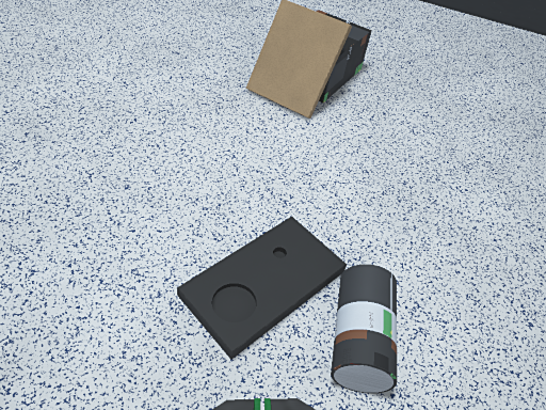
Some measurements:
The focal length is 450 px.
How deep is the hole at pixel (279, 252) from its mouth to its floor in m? 0.005 m
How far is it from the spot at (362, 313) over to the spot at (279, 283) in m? 0.056 m
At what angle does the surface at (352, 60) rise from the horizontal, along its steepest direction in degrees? 90 degrees
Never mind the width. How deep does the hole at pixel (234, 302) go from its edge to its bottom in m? 0.004 m
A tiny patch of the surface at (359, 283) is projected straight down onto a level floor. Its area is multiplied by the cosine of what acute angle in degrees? 29 degrees
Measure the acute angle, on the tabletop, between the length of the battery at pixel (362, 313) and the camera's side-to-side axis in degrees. 79 degrees
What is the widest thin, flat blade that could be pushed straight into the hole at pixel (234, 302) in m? 0.026 m
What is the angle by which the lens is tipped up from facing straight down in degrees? 44 degrees
